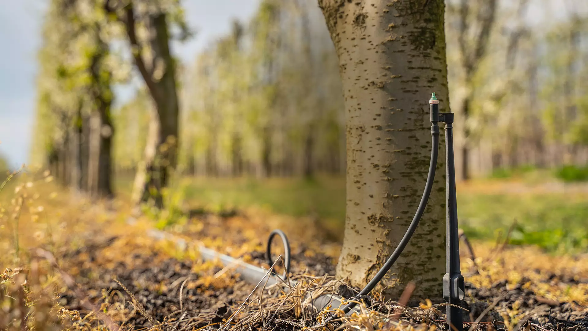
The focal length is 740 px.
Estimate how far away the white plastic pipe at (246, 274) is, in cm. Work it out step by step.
Edge pixels: (147, 234), (341, 306)
True size: about 35.3 cm
Size in pixels = sqrt((341 - 147)^2 + (306 - 234)^2) = 207 px
Depth = focal length * true size / size in pixels = 740 * 35.3 / 207 = 126.2 cm
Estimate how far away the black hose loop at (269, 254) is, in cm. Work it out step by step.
Edge pixels: (282, 231), (282, 278)
True size: about 7.4 cm
Size in pixels = 278 - 231 = 47 px
Depth = focal length * true size / size in pixels = 740 * 7.4 / 47 = 116.5 cm
